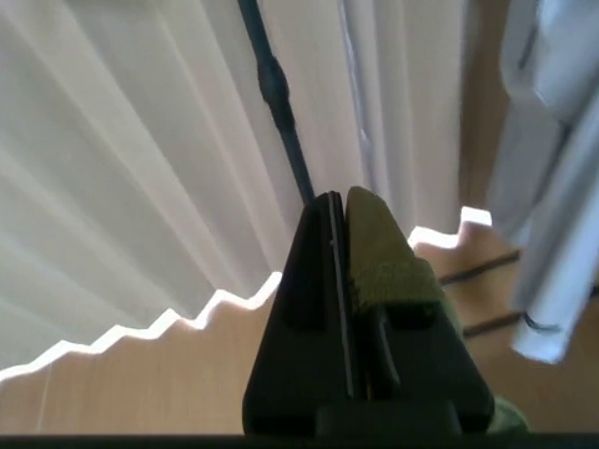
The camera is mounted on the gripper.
Estimate depth: pixel <295, 166>. I need it in centimetres. A rough figure will do. Leave out the unit.
61

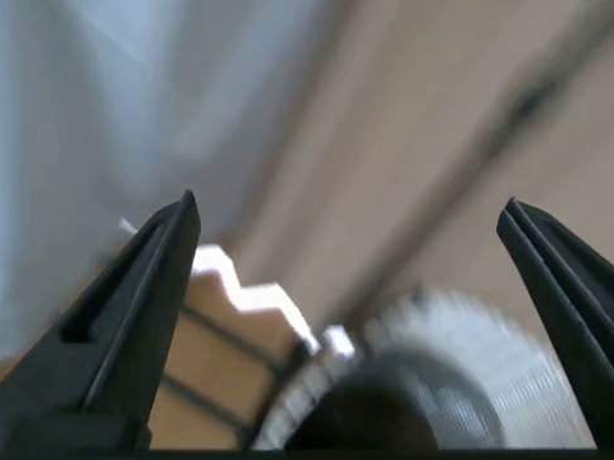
Estimate depth: pixel <440, 107>. I need it in centimetres. A rough figure will do. Leave out the unit.
65

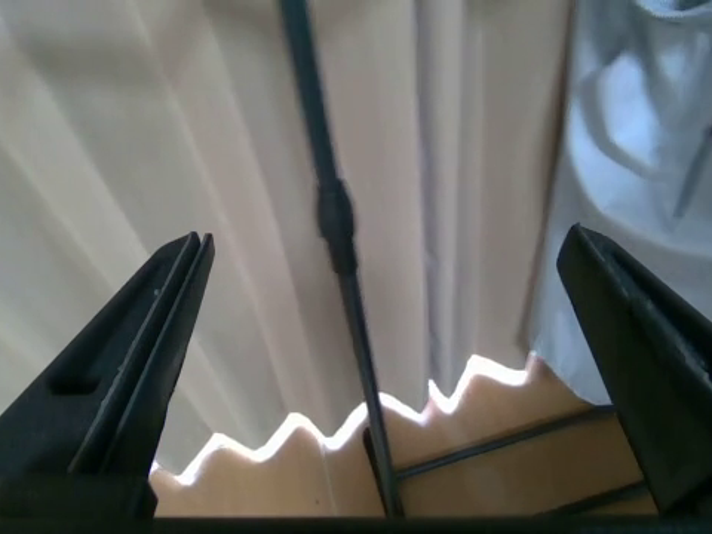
Estimate depth: pixel <568, 68>. I need it in centimetres. A rough figure will do. Leave out the unit.
62

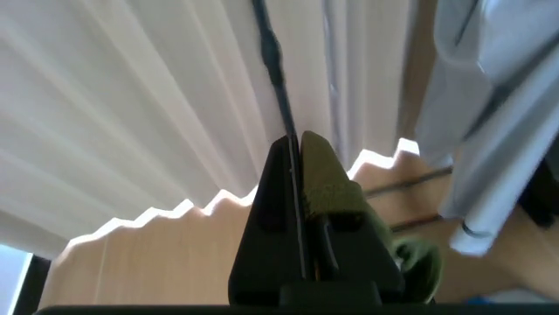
Estimate depth: pixel <370, 70>. I need it in centimetres. A rough figure will do. Leave out the unit.
89

